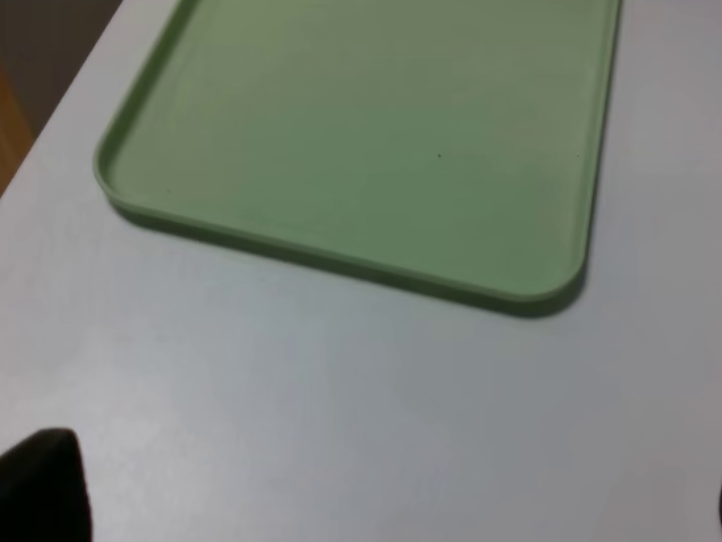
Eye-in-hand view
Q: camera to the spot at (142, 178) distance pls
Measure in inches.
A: ~17.5 inches
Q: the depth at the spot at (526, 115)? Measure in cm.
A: ~48.1 centimetres
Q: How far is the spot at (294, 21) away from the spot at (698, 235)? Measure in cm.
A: ~27.8 centimetres
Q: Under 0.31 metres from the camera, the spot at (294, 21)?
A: no
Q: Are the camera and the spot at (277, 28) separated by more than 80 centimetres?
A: no
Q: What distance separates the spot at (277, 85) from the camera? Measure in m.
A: ~0.486 metres
